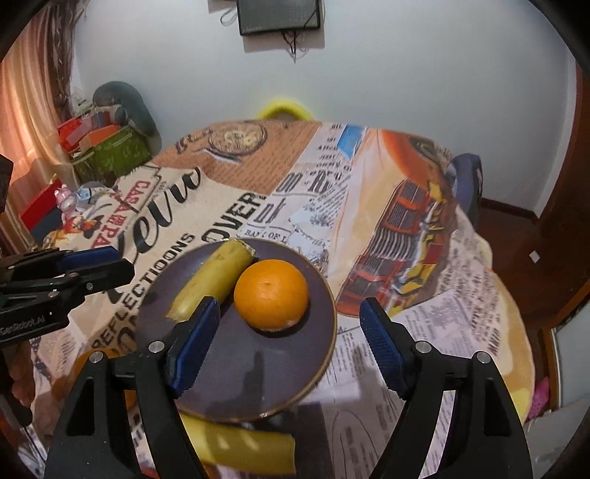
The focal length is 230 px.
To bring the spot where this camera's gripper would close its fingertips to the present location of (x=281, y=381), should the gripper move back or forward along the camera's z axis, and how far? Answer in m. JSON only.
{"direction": "forward", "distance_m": 0.030}

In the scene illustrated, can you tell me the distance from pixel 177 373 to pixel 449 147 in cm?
150.2

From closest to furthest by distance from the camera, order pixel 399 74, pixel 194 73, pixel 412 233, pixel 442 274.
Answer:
1. pixel 442 274
2. pixel 412 233
3. pixel 399 74
4. pixel 194 73

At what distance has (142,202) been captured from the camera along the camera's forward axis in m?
0.35

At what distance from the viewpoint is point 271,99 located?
1.05 m

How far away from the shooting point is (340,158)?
0.38 metres

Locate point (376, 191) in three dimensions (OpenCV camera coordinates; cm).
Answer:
(13.2, -7.9, 31.8)

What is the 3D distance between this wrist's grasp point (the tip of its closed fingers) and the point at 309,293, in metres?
0.09

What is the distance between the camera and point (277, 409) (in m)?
0.14

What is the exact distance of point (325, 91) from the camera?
978 millimetres

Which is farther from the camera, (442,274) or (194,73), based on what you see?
(194,73)

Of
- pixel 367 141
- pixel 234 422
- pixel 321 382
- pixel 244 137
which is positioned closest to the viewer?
pixel 234 422

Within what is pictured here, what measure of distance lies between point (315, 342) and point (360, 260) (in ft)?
0.36

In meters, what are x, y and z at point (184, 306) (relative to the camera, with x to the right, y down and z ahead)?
(-0.091, 0.055, 0.181)

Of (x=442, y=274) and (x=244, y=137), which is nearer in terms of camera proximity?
(x=442, y=274)

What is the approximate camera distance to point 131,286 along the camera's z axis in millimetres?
237

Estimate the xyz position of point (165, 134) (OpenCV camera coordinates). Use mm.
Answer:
(-833, -745, 1265)

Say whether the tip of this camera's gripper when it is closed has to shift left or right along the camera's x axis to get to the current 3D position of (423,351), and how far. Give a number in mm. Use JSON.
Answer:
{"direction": "right", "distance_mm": 49}

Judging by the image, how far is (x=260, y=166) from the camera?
0.41 metres

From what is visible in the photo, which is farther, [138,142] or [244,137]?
[138,142]

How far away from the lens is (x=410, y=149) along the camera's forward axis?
385 millimetres

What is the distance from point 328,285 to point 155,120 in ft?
5.24

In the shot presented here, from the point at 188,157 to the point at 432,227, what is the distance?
1.524ft

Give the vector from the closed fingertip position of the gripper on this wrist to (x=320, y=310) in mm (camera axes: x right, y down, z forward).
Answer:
(28, 23, 69)

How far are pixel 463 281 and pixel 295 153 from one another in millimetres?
370

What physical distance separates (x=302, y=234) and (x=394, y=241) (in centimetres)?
11.7

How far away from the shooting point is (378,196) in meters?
0.31
